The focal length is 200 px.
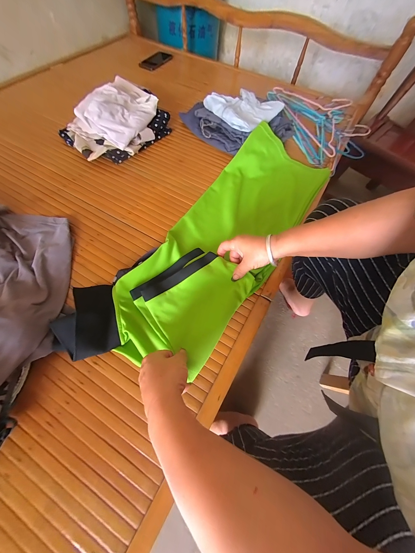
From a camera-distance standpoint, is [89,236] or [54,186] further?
[54,186]

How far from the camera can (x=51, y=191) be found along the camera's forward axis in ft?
1.671

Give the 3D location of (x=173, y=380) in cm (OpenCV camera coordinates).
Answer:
(-4.1, 12.7, 24.3)

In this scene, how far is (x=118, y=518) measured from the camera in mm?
267

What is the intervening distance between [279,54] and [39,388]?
177.0 centimetres

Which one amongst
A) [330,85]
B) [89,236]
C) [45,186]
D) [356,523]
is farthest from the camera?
[330,85]

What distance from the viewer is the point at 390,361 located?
0.179 meters

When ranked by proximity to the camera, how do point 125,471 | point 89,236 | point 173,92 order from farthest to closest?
point 173,92
point 89,236
point 125,471

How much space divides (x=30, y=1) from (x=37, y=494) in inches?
53.31

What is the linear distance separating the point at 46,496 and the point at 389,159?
3.899 feet

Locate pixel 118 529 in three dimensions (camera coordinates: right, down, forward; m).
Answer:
(-0.117, 0.334, 0.263)

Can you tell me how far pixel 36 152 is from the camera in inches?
22.24

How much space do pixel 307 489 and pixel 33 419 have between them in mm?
384

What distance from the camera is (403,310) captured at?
183 millimetres

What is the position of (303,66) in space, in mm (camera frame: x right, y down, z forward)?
(526, -1149, 1087)

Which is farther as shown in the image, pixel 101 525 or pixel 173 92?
pixel 173 92

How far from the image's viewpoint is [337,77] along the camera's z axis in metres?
1.097

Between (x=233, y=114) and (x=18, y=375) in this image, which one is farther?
(x=233, y=114)

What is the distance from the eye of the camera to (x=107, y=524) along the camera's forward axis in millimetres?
263

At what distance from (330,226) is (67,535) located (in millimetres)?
551

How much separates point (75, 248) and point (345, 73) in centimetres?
158.5

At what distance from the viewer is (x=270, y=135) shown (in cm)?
54.9

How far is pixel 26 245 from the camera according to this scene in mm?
424
